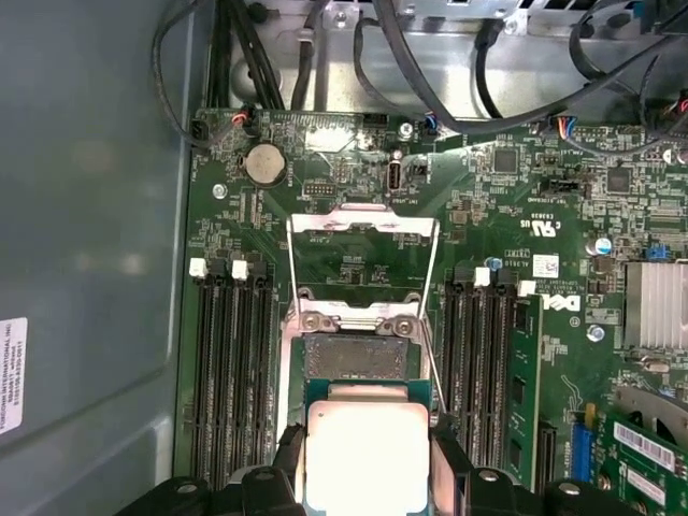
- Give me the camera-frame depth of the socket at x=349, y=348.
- 215 mm
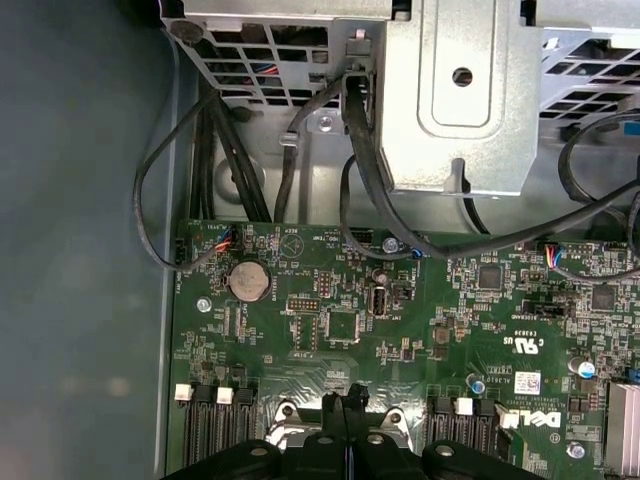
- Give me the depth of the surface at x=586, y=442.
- 202 mm
